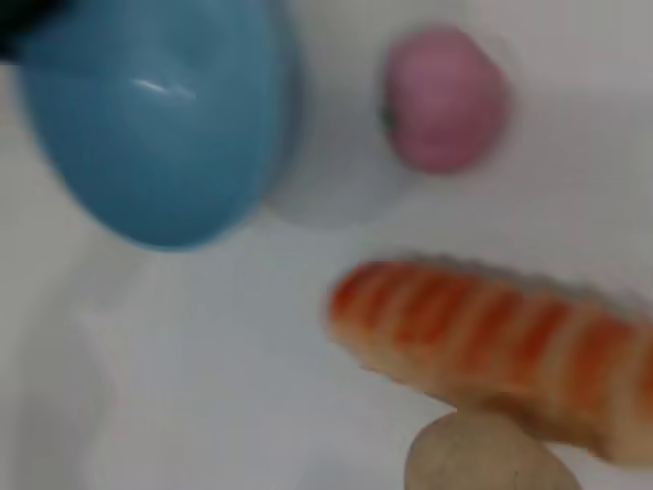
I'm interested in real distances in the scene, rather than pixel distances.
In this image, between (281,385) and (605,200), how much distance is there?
0.619 ft

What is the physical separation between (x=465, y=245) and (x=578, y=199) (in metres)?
0.053

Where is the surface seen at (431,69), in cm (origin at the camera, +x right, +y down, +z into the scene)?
(4.2, -7.5, 26.5)

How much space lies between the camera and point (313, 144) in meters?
0.344

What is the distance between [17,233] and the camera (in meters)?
0.463

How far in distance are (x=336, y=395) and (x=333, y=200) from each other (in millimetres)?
103

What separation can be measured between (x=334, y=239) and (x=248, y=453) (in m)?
0.129

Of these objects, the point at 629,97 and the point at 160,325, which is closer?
the point at 629,97

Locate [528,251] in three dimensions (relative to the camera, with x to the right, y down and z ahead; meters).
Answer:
(0.088, 0.002, 0.281)

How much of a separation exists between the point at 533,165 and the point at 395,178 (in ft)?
0.223

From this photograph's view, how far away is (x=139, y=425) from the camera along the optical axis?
38.9 cm

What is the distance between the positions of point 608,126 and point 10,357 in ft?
1.400

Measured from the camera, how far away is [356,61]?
33.0 cm

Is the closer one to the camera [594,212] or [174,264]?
[594,212]

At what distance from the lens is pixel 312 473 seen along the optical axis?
32.2 centimetres

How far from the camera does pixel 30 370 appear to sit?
1.475 feet

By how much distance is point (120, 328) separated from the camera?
40.7 cm

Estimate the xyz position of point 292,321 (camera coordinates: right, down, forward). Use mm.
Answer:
(-23, 41, 340)

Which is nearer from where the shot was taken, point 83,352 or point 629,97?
point 629,97

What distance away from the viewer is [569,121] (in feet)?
0.907

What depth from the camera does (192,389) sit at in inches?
14.65
